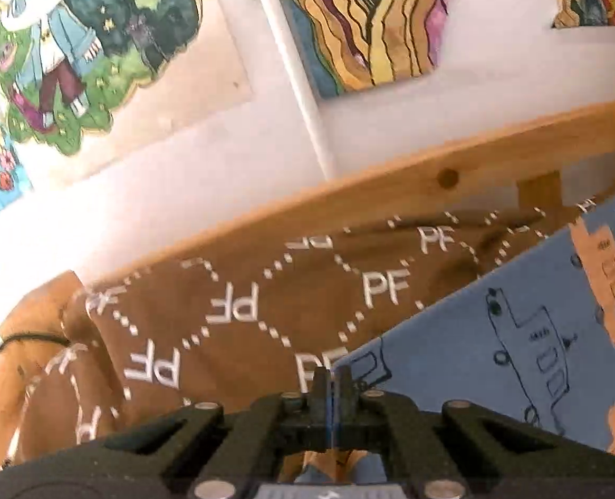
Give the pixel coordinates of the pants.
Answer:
[590, 328]

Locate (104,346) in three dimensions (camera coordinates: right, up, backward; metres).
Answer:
(-0.121, -0.055, -0.205)

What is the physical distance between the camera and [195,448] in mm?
74

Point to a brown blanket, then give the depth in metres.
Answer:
[231,307], 0.246 metres

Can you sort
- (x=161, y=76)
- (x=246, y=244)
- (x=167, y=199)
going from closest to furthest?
(x=246, y=244) < (x=161, y=76) < (x=167, y=199)

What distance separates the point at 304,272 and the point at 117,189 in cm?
23.3

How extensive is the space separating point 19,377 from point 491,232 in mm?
459

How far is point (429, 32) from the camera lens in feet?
1.10

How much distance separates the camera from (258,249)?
0.28 m

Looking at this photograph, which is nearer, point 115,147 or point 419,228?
point 419,228

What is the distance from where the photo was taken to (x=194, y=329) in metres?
0.23

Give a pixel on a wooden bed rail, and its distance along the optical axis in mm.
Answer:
(458, 170), 327 mm

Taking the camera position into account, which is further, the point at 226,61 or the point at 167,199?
the point at 167,199

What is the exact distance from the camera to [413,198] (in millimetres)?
331

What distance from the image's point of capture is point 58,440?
15.7cm

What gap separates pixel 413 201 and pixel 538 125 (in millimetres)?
152

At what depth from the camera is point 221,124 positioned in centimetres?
35.5

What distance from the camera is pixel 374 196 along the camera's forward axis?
1.075 feet

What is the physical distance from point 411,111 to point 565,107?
202 mm

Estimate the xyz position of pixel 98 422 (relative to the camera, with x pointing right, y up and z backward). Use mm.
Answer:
(-107, -85, -164)
